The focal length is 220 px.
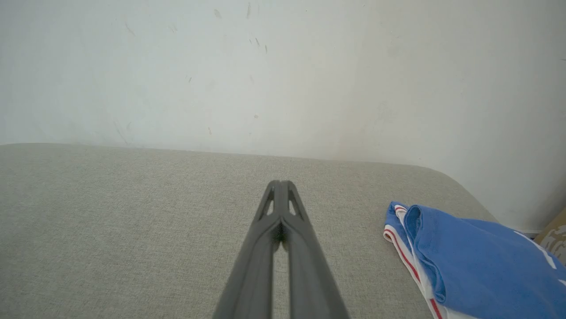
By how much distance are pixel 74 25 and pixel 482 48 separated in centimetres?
87.7

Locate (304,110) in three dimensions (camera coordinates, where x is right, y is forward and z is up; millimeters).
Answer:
(55, 525, 117)

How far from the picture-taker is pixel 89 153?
43.1 cm

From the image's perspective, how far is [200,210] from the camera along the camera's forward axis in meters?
0.297

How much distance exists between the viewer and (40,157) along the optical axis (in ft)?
1.349

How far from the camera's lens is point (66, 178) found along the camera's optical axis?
0.348m

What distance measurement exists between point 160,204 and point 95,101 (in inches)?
18.63

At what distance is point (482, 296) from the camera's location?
18.3 centimetres

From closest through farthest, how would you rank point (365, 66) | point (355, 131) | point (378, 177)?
point (378, 177)
point (365, 66)
point (355, 131)

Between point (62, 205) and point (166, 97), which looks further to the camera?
point (166, 97)

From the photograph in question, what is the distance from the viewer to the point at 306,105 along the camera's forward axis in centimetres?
51.8

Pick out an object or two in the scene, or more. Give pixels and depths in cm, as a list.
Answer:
- garment (477, 266): 20.7 cm

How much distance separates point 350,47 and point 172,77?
40.8 centimetres

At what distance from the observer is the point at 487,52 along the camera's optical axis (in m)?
0.417

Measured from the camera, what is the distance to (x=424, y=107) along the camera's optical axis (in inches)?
19.42

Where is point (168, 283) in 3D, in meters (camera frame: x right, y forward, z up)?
(-0.111, 0.213, -0.124)

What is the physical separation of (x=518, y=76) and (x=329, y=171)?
0.458 meters

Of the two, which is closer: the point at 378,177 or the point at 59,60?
the point at 378,177
